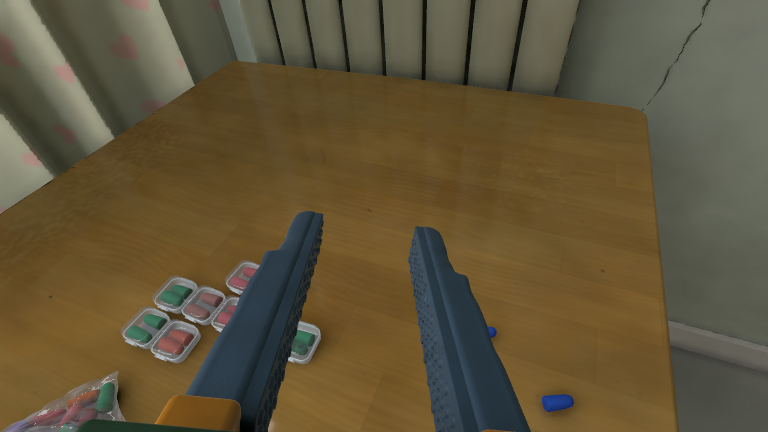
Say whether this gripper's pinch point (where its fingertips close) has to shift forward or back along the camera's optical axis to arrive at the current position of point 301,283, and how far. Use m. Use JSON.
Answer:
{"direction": "back", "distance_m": 0.052}

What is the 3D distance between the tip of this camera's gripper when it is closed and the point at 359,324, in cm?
24.5

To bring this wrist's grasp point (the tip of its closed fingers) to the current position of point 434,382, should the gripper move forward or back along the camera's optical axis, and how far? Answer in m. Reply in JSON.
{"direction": "back", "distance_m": 0.068}

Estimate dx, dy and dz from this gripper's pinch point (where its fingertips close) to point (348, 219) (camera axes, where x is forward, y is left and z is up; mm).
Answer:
(330, 38, 5)

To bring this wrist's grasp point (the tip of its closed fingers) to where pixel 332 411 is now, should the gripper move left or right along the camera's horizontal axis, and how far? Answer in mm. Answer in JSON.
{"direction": "left", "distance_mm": 37}

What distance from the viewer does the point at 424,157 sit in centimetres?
58.1

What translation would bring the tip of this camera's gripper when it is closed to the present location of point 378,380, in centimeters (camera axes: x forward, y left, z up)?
(18.3, -0.2, -13.8)

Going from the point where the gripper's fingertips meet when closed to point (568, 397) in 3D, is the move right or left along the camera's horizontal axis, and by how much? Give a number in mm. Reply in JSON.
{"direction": "right", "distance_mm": 158}

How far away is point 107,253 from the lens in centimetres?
48.0

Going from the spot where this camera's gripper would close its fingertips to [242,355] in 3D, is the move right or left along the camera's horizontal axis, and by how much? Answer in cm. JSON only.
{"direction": "left", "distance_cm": 2.3}

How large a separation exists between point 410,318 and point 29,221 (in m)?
0.531

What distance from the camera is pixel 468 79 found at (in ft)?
2.443

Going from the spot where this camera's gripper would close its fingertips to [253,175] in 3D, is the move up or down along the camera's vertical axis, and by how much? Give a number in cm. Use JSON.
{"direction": "up", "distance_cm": 6.8}

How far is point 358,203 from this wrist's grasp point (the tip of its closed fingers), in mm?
352

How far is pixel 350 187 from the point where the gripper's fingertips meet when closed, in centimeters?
37.9

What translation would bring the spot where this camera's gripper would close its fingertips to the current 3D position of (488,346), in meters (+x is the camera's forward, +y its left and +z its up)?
(-0.069, -0.034, -0.024)

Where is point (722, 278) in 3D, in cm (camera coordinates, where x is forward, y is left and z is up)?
(92.5, -79.6, -14.7)

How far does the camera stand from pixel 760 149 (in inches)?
28.09

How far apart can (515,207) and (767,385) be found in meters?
1.099

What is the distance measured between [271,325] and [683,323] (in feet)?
4.294
